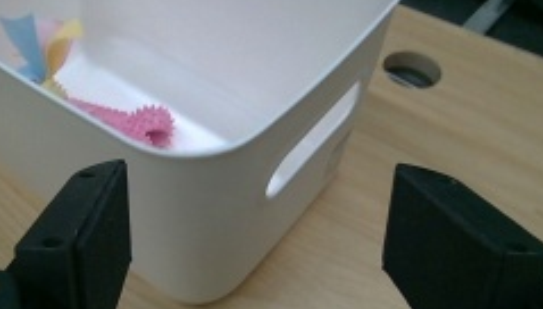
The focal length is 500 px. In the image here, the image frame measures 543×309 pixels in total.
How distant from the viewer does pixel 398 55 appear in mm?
456

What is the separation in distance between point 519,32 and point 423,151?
4.774 feet

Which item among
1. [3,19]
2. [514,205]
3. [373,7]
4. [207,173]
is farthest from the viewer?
[514,205]

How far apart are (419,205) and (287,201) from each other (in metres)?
0.17

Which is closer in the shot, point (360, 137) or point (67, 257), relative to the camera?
point (67, 257)

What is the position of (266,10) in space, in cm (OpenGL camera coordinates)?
(-0.4, 9.5, -33.2)

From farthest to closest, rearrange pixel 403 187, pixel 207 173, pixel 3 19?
pixel 3 19
pixel 207 173
pixel 403 187

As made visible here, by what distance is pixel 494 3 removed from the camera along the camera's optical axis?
1.61 m

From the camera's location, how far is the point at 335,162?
325 mm

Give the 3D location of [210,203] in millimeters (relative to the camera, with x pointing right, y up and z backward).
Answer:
(-24, -19, -192)

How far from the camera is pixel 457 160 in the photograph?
1.249 feet

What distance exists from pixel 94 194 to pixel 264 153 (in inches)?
4.47

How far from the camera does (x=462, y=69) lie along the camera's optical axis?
450 mm

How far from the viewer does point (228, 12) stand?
1.156 feet

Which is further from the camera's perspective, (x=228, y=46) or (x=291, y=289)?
(x=228, y=46)

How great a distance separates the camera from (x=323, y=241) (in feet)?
1.06

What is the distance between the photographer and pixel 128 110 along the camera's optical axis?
0.38m

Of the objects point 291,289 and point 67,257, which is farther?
point 291,289

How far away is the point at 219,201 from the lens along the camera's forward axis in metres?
0.19

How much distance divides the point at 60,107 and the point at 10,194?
0.18 meters

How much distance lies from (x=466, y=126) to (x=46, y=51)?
0.34 meters

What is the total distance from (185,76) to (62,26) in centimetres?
10.7

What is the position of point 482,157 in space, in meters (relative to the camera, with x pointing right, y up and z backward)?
(0.155, -0.003, -0.384)
